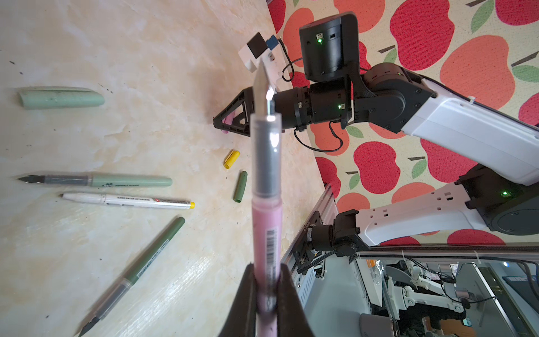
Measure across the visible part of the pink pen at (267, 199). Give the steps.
Actual size ≈ 1.0 cm
Edge pixels: (252, 200), (281, 199)
Apparent size = √((281 − 252)² + (200 − 199)²) = 29 px
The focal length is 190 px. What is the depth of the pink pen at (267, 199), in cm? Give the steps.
Distance = focal length × actual size ÷ apparent size = 190 × 1.0 ÷ 29 = 6.6 cm
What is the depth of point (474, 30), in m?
0.491
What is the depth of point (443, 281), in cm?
68.0
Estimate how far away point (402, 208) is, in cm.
37.7
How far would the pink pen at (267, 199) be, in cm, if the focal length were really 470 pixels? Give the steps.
Distance = focal length × actual size ÷ apparent size = 470 × 1.0 ÷ 29 = 16.2 cm
